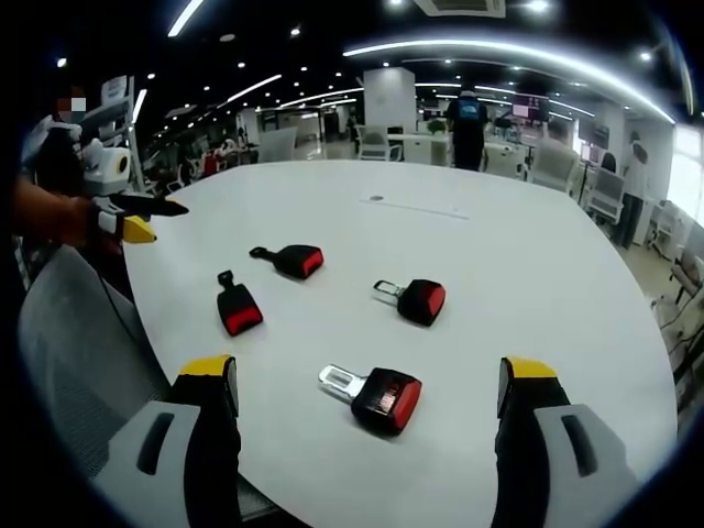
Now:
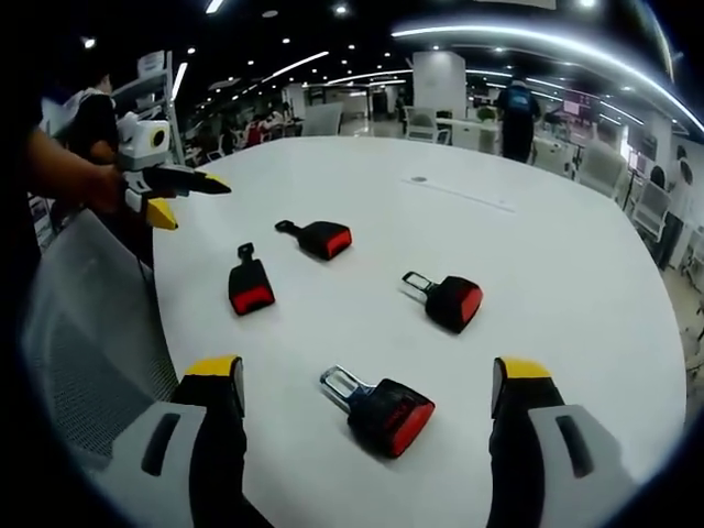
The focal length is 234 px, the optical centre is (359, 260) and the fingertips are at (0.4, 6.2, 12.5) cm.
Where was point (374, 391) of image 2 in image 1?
[368, 379]
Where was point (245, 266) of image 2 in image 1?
[230, 291]
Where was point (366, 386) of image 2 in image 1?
[360, 376]
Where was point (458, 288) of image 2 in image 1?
[423, 289]
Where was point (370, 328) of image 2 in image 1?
[352, 331]
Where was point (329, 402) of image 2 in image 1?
[329, 397]
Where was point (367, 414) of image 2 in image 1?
[366, 399]
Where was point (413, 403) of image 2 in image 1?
[403, 383]
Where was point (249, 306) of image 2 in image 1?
[240, 326]
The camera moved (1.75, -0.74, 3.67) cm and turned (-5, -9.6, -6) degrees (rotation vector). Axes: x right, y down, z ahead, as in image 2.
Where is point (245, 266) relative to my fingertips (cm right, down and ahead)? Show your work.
In image 1: (230, 291)
Lens distortion: too large to triangulate
Depth ≈ 27.5 cm
Right of the camera ≈ -14.6 cm
Down from the camera ≈ 0.8 cm
Offset = (right, down, depth) − fingertips = (-14.6, 0.8, 27.5) − (0.4, 6.2, 12.5) = (-15.0, -5.4, 15.0) cm
Between the fingers? no
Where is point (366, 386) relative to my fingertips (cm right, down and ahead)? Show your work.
In image 1: (360, 376)
Lens distortion: small
With the camera's turn undone = (360, 376) rotated by (5, 9.6, 6) degrees = (388, 354)
Parallax in y = 354 − 386 = -32 px
Pixels from centre = 354 − 260 = 94 px
Depth = (focal length × move down − pixels from centre × move ahead) / parallax = (234 × (-0.74) − 94 × 3.67) / (-32) = (-173.16 − 344.98) / (-32) = -518.14 / (-32) = 16.2 cm
Right of the camera ≈ 0.6 cm
Down from the camera ≈ 9.8 cm
Offset = (right, down, depth) − fingertips = (0.6, 9.8, 16.2) − (0.4, 6.2, 12.5) = (0.2, 3.6, 3.7) cm
Between the fingers? no
